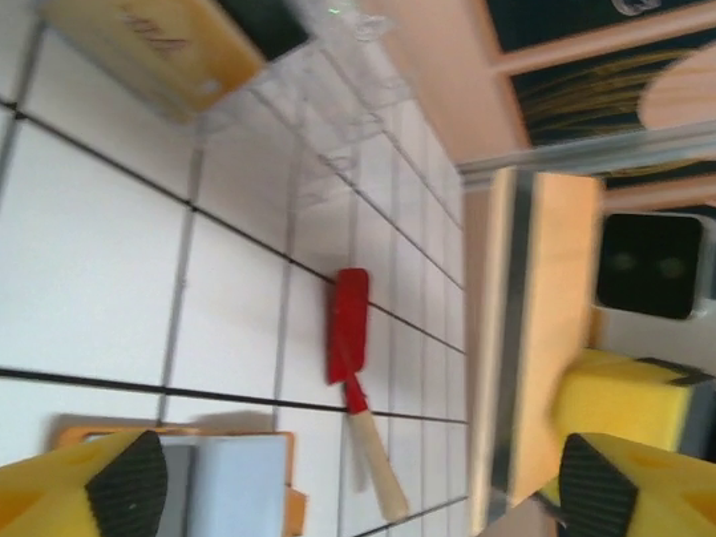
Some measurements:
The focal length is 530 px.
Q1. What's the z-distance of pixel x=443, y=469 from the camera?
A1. 25.7 inches.

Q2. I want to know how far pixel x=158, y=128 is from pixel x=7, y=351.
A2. 5.3 inches.

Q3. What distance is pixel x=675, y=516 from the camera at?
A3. 2.5 inches.

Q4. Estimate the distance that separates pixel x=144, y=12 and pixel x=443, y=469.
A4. 23.4 inches.

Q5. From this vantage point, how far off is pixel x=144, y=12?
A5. 8.9 inches.

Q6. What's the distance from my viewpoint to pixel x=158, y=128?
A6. 10.7 inches.

